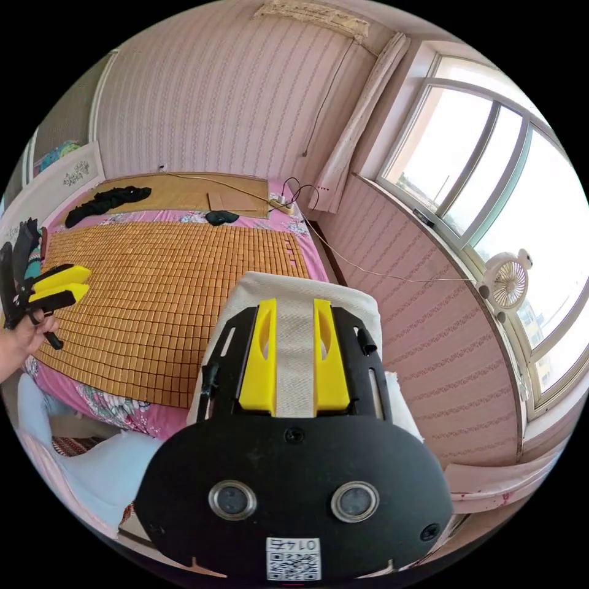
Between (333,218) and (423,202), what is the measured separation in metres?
1.15

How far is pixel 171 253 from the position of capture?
687 millimetres

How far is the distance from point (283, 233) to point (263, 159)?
1212 millimetres

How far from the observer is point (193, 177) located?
4.143 ft

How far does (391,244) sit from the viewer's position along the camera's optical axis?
3.978 ft

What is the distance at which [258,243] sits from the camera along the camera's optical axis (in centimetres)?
92.6

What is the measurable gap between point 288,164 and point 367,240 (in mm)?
1232

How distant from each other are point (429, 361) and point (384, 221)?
3.697 feet

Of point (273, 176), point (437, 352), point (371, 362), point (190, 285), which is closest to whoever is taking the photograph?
point (371, 362)

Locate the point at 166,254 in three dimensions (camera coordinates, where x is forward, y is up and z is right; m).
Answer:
(0.674, 0.223, -0.623)

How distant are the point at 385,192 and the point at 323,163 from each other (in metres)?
0.90

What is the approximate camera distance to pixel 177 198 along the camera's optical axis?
3.220ft

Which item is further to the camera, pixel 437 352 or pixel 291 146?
pixel 291 146

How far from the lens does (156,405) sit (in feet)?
1.16

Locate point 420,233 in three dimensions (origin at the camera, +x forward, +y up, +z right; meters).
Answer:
(0.937, 0.457, 0.851)

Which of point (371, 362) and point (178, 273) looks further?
point (178, 273)

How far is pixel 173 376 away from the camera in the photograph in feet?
1.39

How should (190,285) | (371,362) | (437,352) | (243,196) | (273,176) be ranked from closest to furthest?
1. (371,362)
2. (190,285)
3. (437,352)
4. (243,196)
5. (273,176)

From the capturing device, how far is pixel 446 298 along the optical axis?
2.628ft

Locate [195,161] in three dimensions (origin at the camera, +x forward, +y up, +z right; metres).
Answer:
(1.304, 1.513, -1.090)

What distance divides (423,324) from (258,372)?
1271 millimetres

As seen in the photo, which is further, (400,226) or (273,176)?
(273,176)

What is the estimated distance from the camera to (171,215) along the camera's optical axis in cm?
84.7
